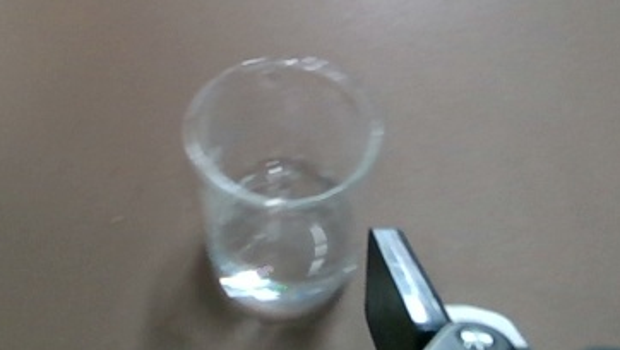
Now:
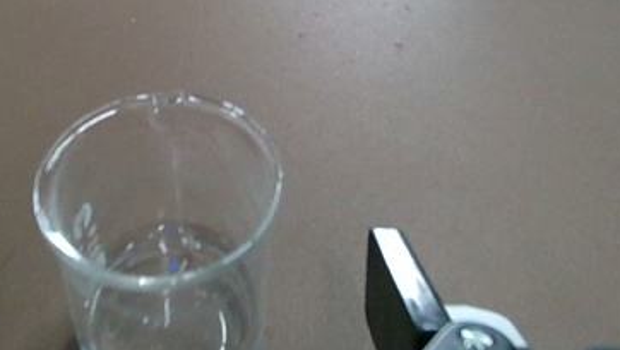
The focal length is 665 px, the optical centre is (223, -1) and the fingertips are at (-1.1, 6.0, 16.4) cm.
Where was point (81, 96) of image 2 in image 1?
[166, 61]
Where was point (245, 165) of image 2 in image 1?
[342, 115]
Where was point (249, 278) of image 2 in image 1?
[349, 201]
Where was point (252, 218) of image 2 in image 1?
[346, 157]
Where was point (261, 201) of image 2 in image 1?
[354, 144]
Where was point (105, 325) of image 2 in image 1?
[233, 236]
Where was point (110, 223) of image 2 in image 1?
[235, 158]
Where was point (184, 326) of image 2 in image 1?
[287, 241]
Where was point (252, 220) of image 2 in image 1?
[346, 159]
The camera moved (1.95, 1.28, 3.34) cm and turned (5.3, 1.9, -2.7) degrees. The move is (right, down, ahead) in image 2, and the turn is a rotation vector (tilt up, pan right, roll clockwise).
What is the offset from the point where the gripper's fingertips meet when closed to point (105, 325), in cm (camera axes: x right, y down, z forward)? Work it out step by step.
In image 1: (233, 236)
Lens distortion: small
Corrected for the turn = (233, 236) rotated by (-5.3, -1.9, 2.7) degrees = (198, 308)
Shift in x = 198 - 105 = 93 px
Pixels from centre = 198 - 223 = -25 px
Depth = (focal length * move right - pixels from centre * move ahead) / shift = (665 * 1.95 - (-25) * 3.34) / 93 = (1296.75 - (-83.5)) / 93 = 1380.25 / 93 = 14.8 cm
Right of the camera = (x - centre x) * depth / focal length = (105 - 223) * 14.8 / 665 = -2.6 cm
Down from the camera = (y - centre y) * depth / focal length = (325 - (-1)) * 14.8 / 665 = 7.3 cm
From the fingertips = (right, down, depth) - fingertips = (-2.6, 7.3, 14.8) - (-1.1, 6.0, 16.4) = (-1.5, 1.3, -1.6) cm
Between the fingers? maybe
